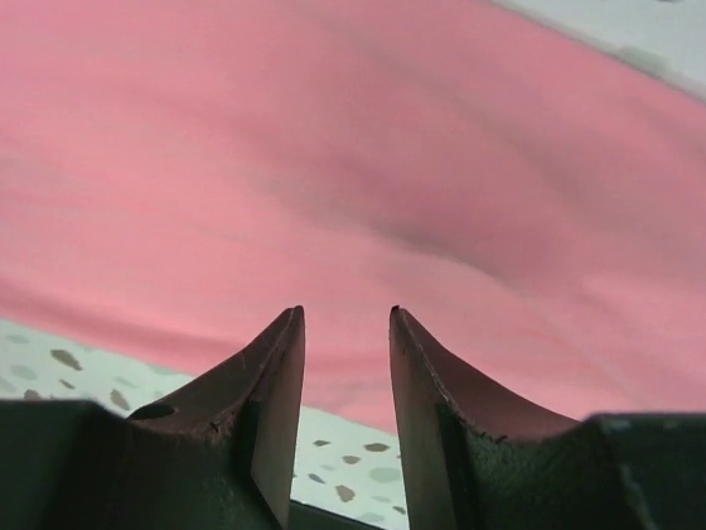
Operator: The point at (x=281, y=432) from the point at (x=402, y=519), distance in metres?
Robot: 0.257 m
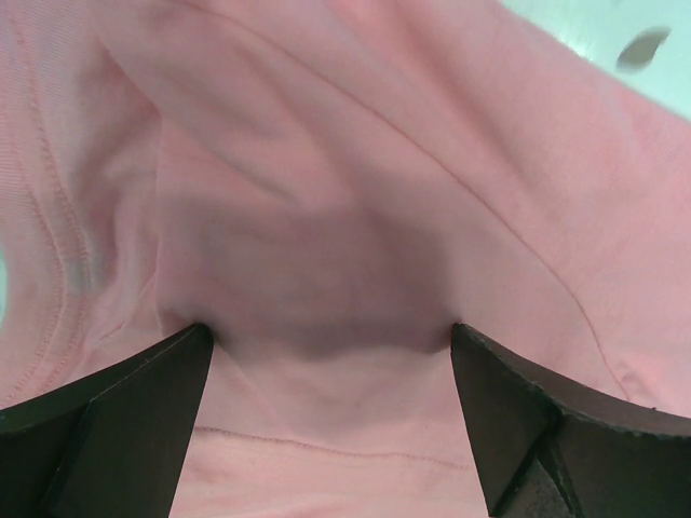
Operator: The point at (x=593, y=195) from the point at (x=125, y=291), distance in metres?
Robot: 0.156 m
